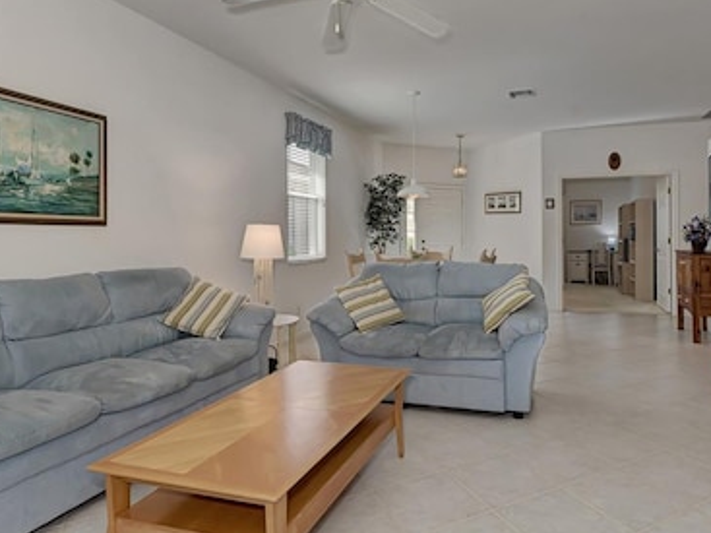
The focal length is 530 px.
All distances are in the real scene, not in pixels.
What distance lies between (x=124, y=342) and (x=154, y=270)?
23.5 inches

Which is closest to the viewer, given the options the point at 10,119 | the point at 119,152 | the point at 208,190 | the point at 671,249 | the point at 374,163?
the point at 10,119

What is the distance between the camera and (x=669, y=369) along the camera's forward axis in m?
4.15

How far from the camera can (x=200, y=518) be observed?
183 cm

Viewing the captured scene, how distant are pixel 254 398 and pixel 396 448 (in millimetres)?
875

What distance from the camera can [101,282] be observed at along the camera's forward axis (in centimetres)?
331

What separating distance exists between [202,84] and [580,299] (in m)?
6.85

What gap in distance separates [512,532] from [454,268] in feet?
7.32

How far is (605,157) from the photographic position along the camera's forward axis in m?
6.95

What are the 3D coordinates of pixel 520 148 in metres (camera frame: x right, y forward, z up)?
(2.52, 7.71, 1.80)

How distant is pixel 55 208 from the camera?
325cm

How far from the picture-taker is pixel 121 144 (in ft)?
12.1

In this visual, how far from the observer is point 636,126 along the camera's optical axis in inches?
264

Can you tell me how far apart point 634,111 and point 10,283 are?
616 centimetres

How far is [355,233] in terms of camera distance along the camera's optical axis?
24.6ft

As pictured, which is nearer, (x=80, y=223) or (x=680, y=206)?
(x=80, y=223)

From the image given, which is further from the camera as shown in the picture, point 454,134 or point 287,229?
point 454,134

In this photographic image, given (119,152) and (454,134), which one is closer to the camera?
(119,152)

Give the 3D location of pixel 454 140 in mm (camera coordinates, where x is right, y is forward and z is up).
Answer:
(1548, 7939, 1948)

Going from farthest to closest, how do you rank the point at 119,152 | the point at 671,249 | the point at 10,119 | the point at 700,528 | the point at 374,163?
the point at 374,163 > the point at 671,249 > the point at 119,152 > the point at 10,119 > the point at 700,528

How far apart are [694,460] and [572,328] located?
3.69 meters

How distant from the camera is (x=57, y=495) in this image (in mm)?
2314

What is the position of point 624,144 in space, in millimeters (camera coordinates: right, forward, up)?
(3711, 6809, 1679)
